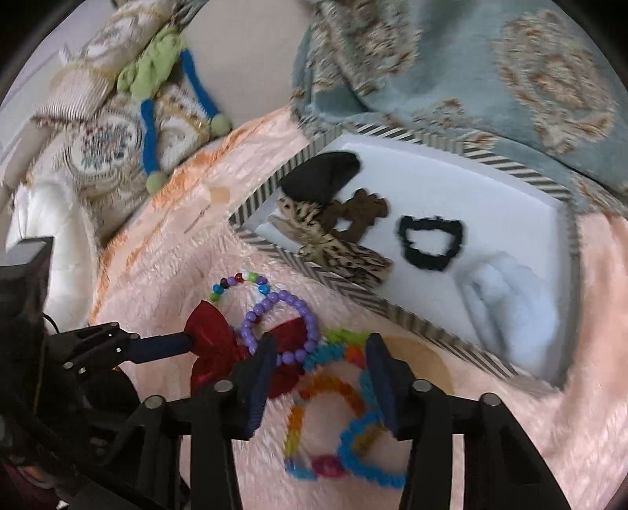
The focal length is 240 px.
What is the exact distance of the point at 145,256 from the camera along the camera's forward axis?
1.076ft

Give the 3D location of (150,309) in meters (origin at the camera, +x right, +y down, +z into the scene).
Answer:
(-0.185, 0.034, 0.223)

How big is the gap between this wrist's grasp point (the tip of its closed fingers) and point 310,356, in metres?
0.039

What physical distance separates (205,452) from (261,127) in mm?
543

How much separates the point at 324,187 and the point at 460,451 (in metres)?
0.250

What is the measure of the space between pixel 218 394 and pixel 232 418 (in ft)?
0.036

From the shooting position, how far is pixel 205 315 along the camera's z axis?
0.176 m

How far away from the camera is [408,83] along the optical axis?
267 millimetres

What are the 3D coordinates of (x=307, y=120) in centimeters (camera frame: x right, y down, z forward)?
(-1.6, -28.4, 36.8)

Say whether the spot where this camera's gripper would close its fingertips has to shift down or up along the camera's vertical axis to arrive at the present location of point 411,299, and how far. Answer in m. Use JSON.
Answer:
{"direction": "up", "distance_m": 0.020}

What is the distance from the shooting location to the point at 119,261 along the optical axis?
0.366 m

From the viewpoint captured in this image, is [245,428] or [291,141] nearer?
[245,428]

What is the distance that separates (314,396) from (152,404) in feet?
0.383

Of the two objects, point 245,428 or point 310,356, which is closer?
point 245,428

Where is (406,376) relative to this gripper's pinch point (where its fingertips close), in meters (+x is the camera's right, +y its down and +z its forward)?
(0.033, 0.001, -0.047)

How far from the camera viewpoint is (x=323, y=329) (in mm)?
183

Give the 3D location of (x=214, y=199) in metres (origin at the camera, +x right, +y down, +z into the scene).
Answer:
(-0.164, -0.127, 0.351)

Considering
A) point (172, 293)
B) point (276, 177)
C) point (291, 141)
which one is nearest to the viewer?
point (172, 293)

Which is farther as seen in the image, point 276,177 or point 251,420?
point 276,177

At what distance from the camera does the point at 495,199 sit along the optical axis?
0.200 metres

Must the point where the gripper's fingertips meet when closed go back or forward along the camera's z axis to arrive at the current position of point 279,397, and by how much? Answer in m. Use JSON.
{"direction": "forward", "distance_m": 0.032}

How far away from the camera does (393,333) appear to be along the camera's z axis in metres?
0.168

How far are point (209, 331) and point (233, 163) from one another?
335mm

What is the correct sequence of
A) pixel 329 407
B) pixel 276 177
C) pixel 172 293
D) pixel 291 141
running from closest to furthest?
pixel 329 407 < pixel 172 293 < pixel 276 177 < pixel 291 141

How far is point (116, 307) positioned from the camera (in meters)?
0.241

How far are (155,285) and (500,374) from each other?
12.92 inches

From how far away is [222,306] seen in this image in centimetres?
22.2
